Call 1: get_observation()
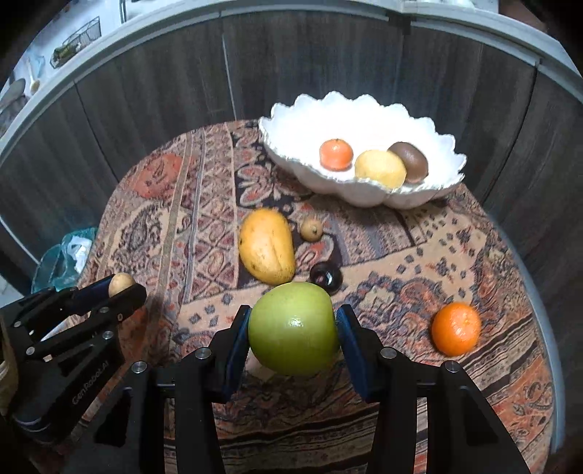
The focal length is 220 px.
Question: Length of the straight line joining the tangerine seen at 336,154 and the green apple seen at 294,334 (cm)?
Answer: 24.4 centimetres.

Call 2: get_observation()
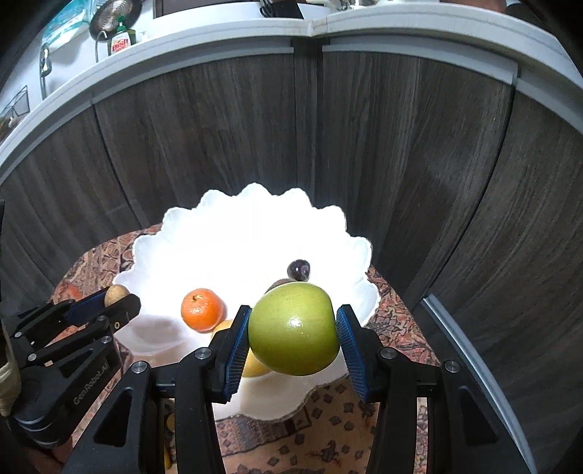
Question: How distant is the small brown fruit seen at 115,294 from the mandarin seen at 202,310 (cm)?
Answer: 9.2 centimetres.

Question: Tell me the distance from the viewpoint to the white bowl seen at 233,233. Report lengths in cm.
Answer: 30.3 centimetres.

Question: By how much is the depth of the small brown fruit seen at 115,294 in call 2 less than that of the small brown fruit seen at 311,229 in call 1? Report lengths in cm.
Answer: 8.1 centimetres.

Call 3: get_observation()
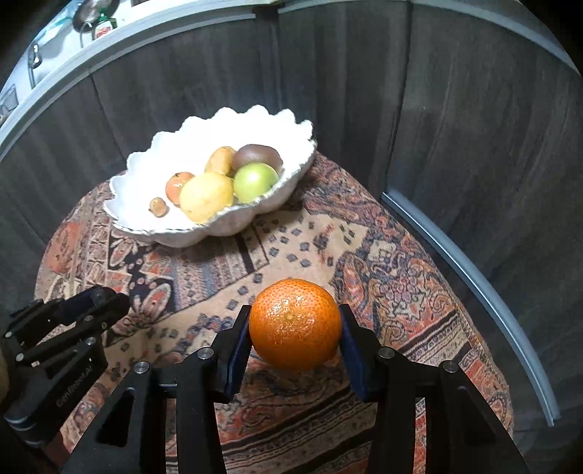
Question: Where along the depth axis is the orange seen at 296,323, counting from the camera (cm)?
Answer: 8.9 centimetres.

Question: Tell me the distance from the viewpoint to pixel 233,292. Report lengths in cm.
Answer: 20.0 centimetres.

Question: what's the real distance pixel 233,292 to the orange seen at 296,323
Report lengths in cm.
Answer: 12.5 centimetres.

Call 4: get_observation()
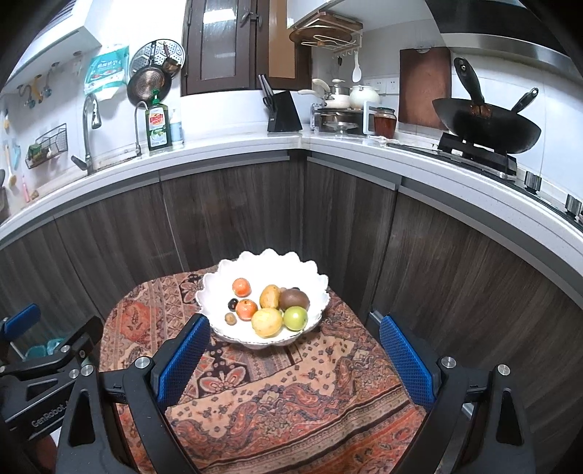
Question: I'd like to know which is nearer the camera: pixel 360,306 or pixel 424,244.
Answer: Pixel 424,244.

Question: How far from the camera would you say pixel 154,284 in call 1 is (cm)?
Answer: 19.8 centimetres.

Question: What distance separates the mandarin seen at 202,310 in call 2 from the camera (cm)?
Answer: 20.8 centimetres.

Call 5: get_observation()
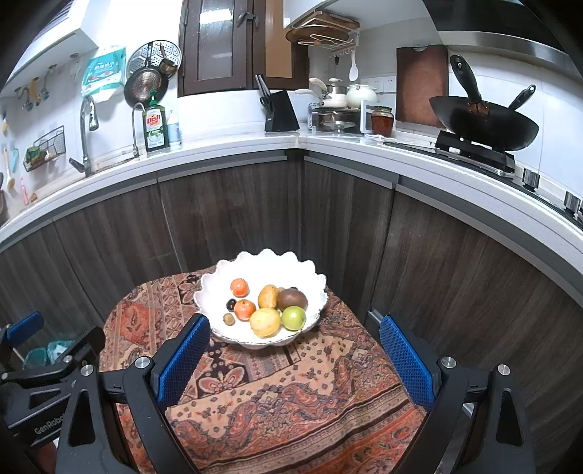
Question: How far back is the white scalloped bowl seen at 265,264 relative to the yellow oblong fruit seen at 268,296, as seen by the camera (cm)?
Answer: 10.1 centimetres.

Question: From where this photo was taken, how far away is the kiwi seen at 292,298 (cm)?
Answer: 45.7 centimetres.

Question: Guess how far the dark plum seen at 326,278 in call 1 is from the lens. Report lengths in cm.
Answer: 18.1 centimetres.

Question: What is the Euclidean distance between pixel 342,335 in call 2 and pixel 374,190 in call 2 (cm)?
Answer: 31.3 centimetres.

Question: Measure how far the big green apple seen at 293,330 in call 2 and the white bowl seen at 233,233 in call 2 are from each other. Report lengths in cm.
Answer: 23.6 centimetres.

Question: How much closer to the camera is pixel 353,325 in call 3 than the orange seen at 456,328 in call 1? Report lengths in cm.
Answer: 4.0 centimetres.

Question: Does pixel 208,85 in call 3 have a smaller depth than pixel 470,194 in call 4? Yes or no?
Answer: No.

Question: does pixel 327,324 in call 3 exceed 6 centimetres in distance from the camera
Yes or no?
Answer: Yes.

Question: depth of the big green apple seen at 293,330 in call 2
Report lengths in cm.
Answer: 9.0 centimetres.

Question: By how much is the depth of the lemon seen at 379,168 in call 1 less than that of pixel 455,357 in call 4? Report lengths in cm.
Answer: 10.6 centimetres.

